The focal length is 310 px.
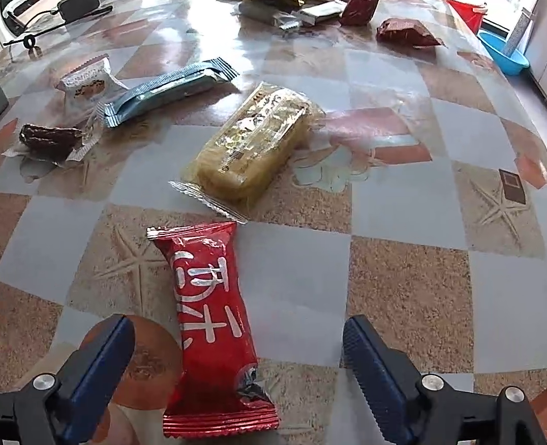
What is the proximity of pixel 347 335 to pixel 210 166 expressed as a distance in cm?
10.1

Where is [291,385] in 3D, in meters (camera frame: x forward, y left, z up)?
(0.111, -0.008, -0.063)

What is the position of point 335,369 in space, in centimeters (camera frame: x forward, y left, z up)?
(11.4, -2.6, -5.8)

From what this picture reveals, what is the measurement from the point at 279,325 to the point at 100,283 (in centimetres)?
8.6

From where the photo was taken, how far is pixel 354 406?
0.346ft

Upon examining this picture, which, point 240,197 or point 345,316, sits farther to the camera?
point 240,197

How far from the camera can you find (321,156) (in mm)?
171

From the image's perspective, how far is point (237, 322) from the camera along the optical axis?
109 millimetres

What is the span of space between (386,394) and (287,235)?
0.282 ft

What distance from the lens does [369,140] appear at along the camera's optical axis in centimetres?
17.8

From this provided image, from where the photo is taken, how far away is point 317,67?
0.221 meters

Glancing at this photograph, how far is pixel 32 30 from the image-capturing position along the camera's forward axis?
1.212 feet

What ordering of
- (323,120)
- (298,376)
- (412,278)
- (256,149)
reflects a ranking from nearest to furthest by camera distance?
(298,376), (412,278), (256,149), (323,120)

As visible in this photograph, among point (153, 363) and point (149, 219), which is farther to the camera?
point (149, 219)

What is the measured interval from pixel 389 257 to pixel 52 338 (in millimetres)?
166

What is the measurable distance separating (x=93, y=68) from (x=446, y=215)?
0.277 metres

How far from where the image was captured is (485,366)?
10.9 cm

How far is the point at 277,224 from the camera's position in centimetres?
14.8

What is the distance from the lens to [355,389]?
0.109 metres

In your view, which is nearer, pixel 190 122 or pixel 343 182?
pixel 343 182

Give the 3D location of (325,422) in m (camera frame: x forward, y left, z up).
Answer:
(0.102, -0.022, -0.076)

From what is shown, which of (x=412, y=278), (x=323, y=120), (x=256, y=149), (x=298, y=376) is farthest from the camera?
(x=323, y=120)

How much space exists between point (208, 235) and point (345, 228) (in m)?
0.065
